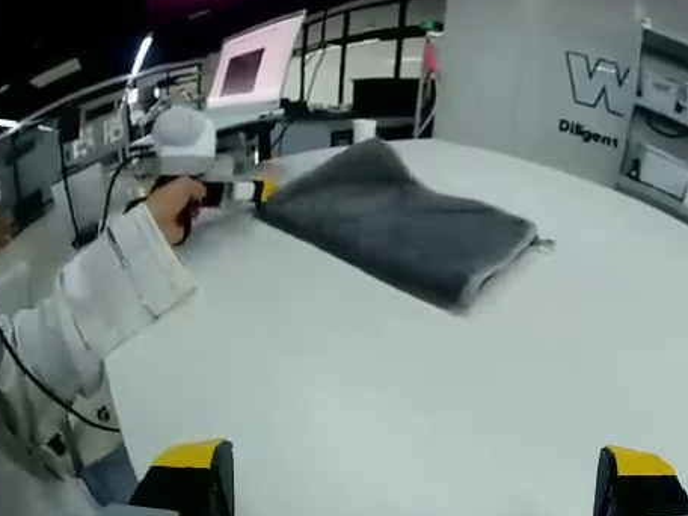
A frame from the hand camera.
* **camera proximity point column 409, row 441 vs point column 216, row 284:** point column 409, row 441
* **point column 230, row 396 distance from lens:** 7.5 inches
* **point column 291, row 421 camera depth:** 6.8 inches
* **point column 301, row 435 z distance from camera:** 6.4 inches
